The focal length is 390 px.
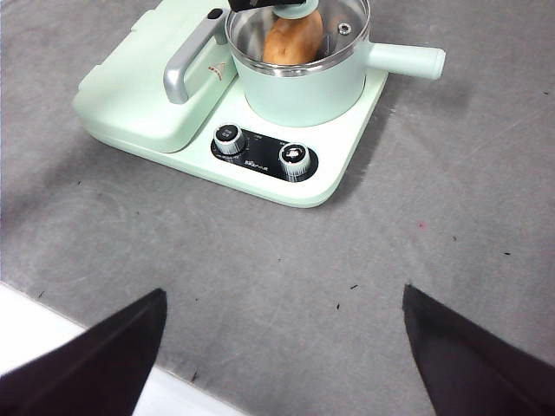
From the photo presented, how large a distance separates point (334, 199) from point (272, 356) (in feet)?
0.63

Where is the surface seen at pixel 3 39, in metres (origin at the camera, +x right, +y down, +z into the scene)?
(-0.541, -0.323, 0.749)

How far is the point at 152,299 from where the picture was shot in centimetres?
11.2

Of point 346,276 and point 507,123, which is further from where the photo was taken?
point 507,123

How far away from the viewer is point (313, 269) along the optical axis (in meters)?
0.43

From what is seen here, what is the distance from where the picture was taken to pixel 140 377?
0.10 m

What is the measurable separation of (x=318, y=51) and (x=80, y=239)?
14.61 inches

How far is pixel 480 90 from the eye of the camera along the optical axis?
1.737ft

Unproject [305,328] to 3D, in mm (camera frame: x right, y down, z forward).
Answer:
(22, 125, 402)

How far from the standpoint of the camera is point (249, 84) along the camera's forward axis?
1.455 feet

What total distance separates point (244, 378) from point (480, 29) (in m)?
0.59

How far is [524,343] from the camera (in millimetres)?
369

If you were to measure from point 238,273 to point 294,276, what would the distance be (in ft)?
0.21

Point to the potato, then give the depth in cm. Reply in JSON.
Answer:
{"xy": [294, 39], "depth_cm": 42.8}

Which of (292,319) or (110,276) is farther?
(110,276)

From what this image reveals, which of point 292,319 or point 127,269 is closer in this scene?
point 292,319

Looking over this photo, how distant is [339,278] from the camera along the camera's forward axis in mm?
424

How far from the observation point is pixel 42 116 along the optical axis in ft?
2.03
